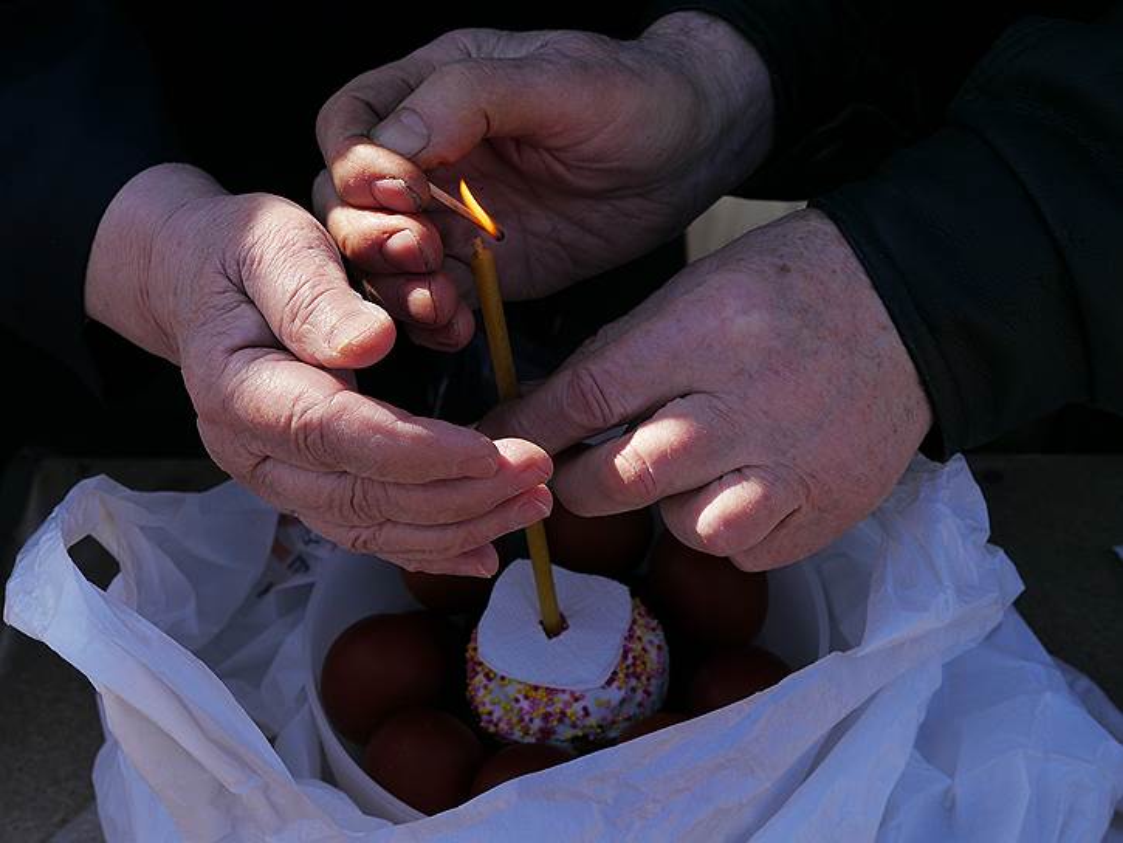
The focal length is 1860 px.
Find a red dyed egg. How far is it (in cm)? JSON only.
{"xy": [386, 670], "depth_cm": 66.3}
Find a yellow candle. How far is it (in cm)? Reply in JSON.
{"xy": [505, 395], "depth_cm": 61.0}
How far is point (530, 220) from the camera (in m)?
0.708
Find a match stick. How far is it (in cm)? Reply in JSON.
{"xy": [463, 211], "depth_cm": 56.0}
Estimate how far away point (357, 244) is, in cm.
59.9
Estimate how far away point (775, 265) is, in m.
0.604
